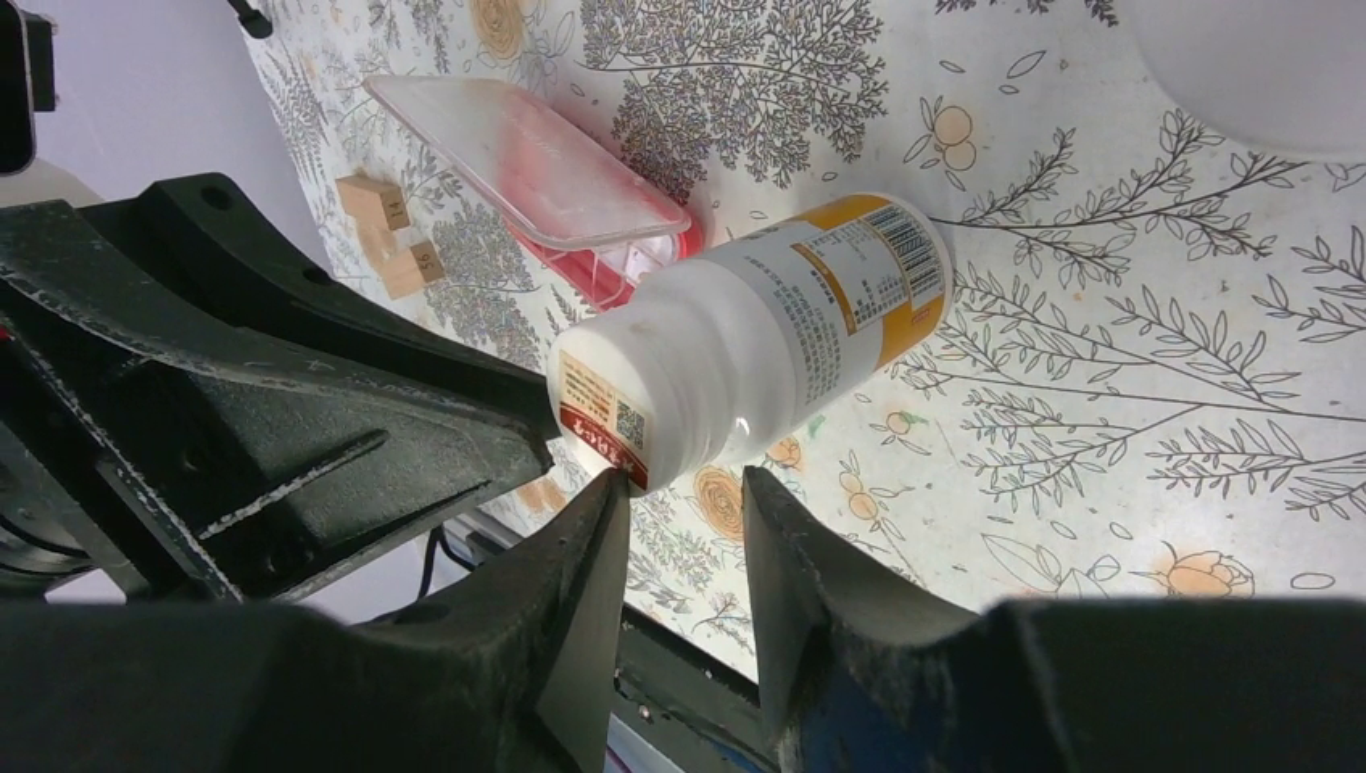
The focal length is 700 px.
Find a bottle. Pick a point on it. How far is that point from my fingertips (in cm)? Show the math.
Where the fingertips would meet: pixel (685, 480), depth ≈ 14.9 cm
Bottle: pixel (756, 329), depth ≈ 14.9 cm
Ahead = object depth − fingertip depth = 14.9 − 14.9 = 0.0 cm
Right of the fingertips ≈ 1.5 cm
Down from the fingertips ≈ -3.2 cm
Distance = √(ahead² + right² + down²) = √(0.0² + 1.5² + (-3.2)²) = 3.5 cm
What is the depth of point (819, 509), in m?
0.28
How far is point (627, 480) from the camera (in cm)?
13.9
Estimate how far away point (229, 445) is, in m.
0.16
